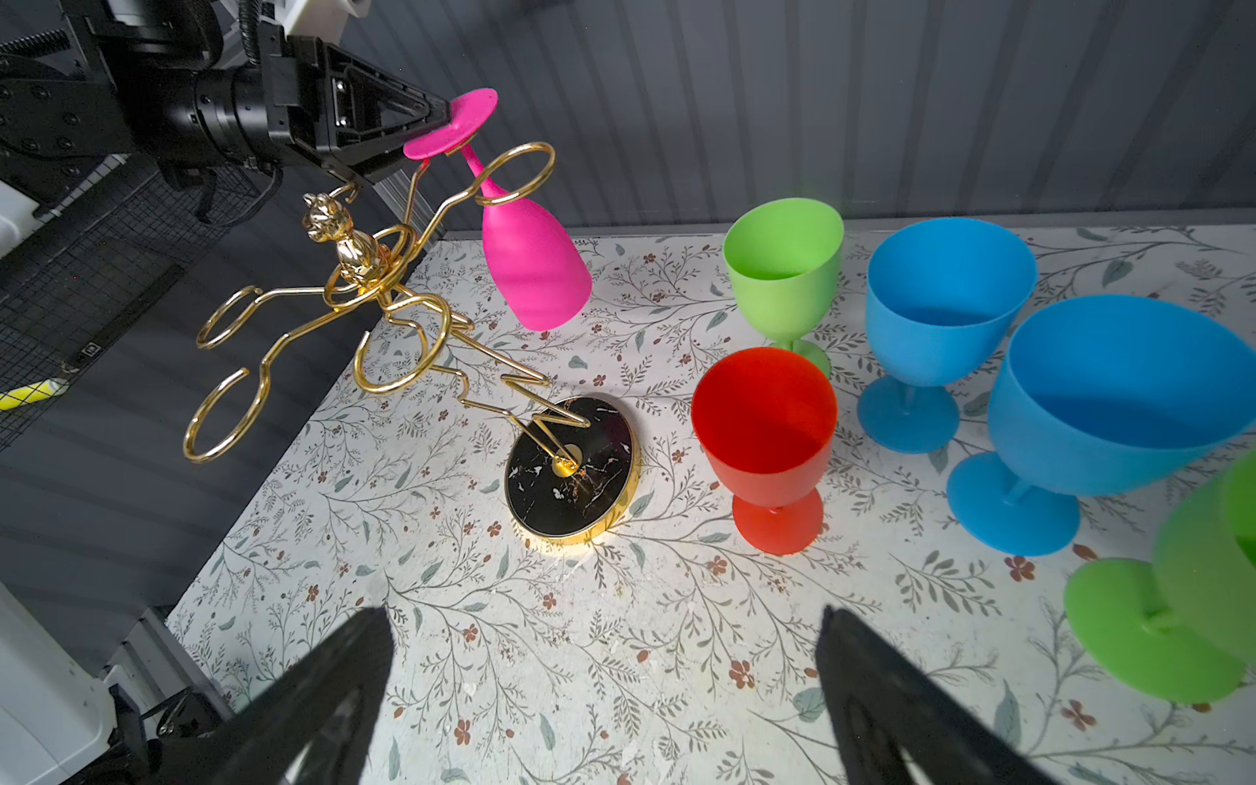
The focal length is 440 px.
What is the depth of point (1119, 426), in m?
0.25
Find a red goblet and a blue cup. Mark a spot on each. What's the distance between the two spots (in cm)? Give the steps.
Red goblet: pixel (765, 401), depth ≈ 30.8 cm
Blue cup: pixel (952, 273), depth ≈ 29.7 cm
Difference across the image ≈ 14.8 cm
Depth difference = 30.8 − 29.7 = 1.1 cm
Total distance = √(difference across the image² + depth difference²) = √(14.8² + 1.1²) = 14.8 cm
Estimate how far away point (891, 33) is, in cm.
39.4
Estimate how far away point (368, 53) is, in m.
0.65
